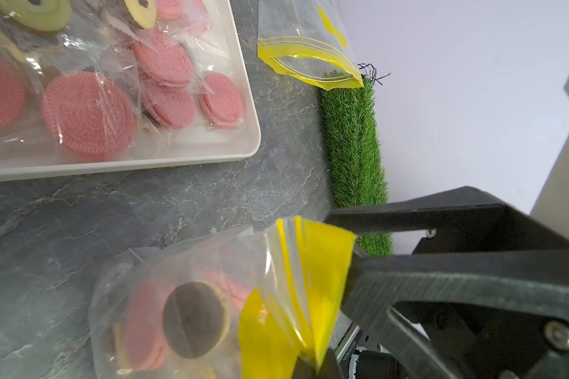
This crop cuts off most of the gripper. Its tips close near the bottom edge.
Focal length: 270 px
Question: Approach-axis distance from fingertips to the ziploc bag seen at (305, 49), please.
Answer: 32.4 centimetres.

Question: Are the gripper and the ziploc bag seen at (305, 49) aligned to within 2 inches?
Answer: No.

